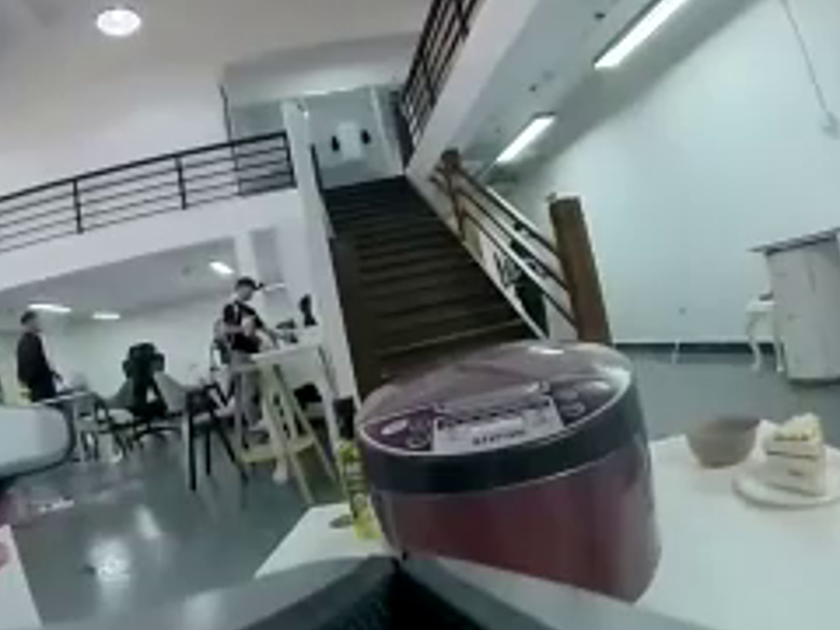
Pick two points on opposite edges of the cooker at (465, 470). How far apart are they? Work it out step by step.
True size: about 20.9 cm
Edges: (365, 470), (649, 470)
Size in the image = 649 - 365 = 284 px
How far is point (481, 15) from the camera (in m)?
3.426
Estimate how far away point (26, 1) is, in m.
5.802
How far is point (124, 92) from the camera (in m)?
6.696
